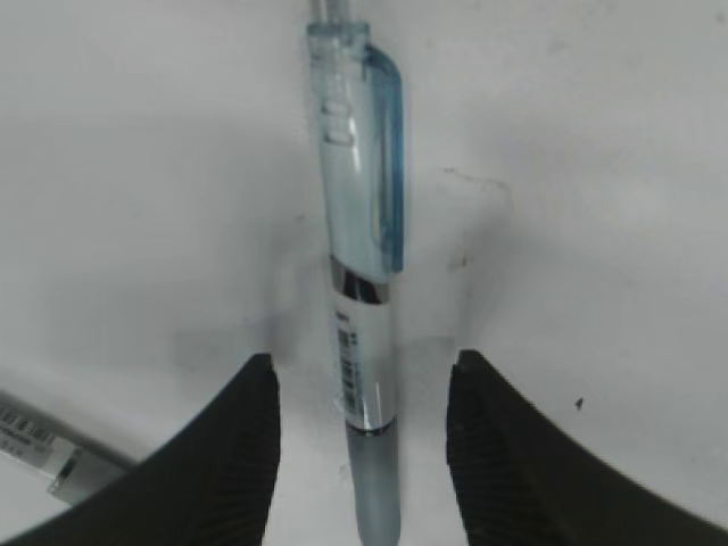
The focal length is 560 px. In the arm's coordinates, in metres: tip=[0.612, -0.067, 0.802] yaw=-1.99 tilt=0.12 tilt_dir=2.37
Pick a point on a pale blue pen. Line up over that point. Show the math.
Pale blue pen: at (357, 84)
Going straight down, the gripper lands at: (360, 368)
Error right in the picture ≈ 0.000 m
Error up in the picture ≈ 0.060 m
Picture right, in the arm's axes = (cos(yaw), sin(yaw)) = (cos(-1.99), sin(-1.99)) = (-0.407, -0.913)
Picture up, in the arm's axes = (-sin(yaw), cos(yaw)) = (0.913, -0.407)
Move = error right * picture right + error up * picture up = 0.000 * (-0.407, -0.913) + 0.060 * (0.913, -0.407) = (0.055, -0.024) m
Target = tip + move = (0.612, -0.067) + (0.055, -0.024) = (0.667, -0.091) m
Distance to move = sqrt(0.055^2 + (-0.024)^2) = 0.060 m
Lined up already (within 0.02 m)? 0.060 >= 0.02, so no
